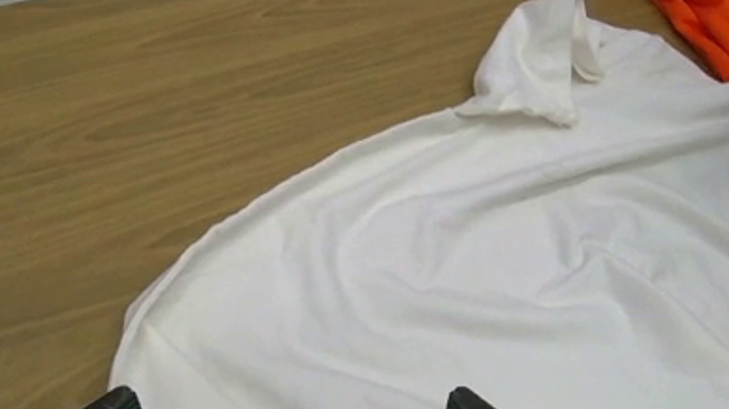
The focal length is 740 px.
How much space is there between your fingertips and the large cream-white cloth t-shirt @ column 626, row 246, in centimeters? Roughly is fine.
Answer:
40 cm
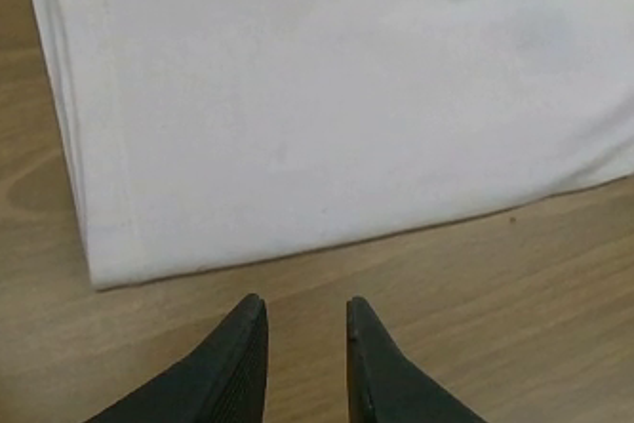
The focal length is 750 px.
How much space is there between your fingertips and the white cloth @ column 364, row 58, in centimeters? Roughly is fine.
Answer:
18 cm
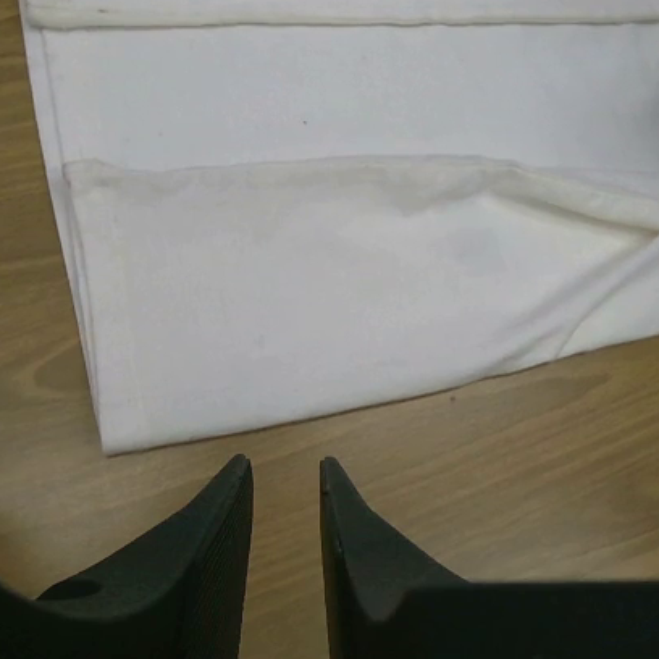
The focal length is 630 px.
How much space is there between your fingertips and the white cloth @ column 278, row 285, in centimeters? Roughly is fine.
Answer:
17 cm
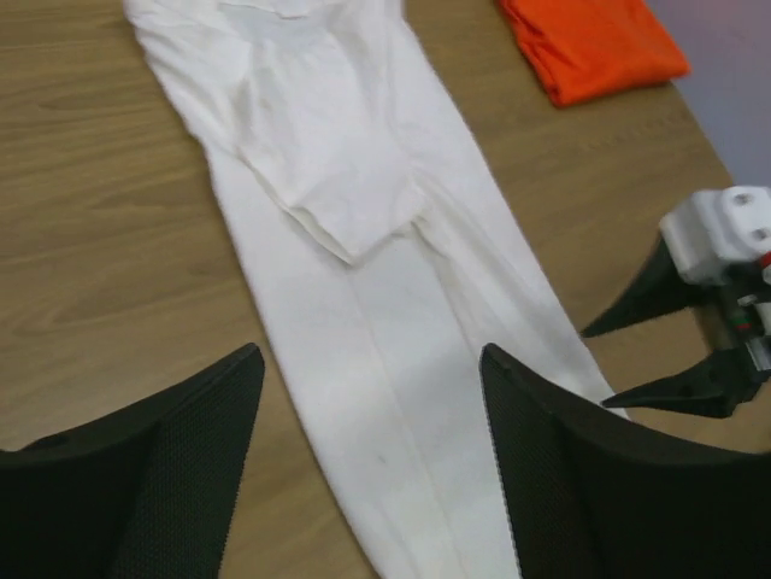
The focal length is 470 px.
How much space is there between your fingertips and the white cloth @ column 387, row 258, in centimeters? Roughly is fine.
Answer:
27 cm
